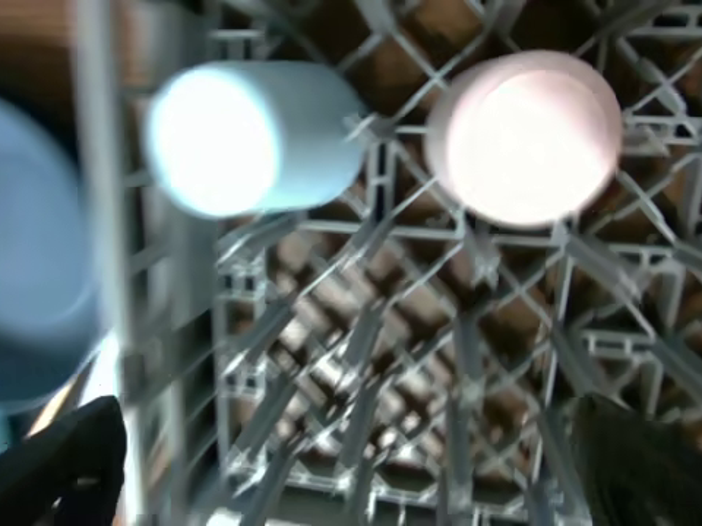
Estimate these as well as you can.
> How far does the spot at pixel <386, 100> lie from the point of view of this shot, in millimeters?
259 millimeters.
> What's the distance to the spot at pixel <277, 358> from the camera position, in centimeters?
31.1 centimeters.
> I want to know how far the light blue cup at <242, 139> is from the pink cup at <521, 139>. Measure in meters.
0.098 meters.
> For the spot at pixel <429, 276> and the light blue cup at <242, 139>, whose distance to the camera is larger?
The spot at pixel <429, 276>.
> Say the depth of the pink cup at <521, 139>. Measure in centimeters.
15.3 centimeters.
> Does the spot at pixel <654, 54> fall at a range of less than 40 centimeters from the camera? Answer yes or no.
Yes.
